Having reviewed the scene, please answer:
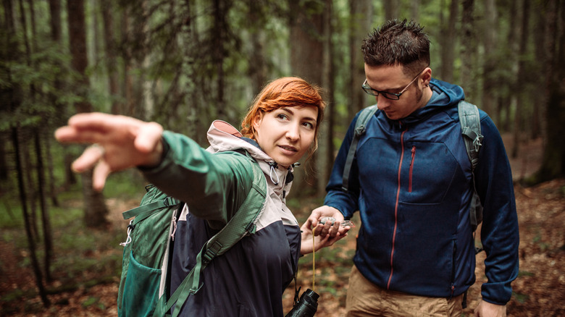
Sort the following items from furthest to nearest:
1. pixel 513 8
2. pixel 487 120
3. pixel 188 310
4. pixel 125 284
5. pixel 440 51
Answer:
pixel 440 51 → pixel 513 8 → pixel 487 120 → pixel 125 284 → pixel 188 310

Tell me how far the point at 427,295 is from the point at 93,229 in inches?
375

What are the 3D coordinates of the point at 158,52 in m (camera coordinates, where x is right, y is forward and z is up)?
(-2.73, 7.08, 2.33)

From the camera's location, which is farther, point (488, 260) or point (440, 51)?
point (440, 51)

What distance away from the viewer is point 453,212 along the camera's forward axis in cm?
215

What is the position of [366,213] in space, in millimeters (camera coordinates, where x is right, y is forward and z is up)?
(641, 2451, -416)

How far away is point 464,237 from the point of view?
2.16 m

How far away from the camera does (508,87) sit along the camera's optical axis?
12.9 metres

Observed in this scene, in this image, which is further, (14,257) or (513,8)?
(513,8)

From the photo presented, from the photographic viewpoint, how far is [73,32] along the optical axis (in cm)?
837

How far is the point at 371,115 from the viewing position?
8.48 feet

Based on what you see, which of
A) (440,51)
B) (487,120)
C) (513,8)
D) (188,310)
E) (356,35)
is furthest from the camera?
(440,51)

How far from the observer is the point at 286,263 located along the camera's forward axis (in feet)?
5.15

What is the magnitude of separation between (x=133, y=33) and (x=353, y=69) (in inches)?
268

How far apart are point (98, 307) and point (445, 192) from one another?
5108mm

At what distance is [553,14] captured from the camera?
937 centimetres

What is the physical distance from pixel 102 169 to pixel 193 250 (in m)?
0.74

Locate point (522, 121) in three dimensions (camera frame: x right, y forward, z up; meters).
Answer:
(17.38, 23.34, 2.70)

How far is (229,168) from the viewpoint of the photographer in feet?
4.20

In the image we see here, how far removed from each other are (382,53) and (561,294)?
4.13 metres

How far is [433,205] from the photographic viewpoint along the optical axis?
7.11ft

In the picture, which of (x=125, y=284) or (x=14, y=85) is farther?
(x=14, y=85)

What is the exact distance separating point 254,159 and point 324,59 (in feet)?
25.0
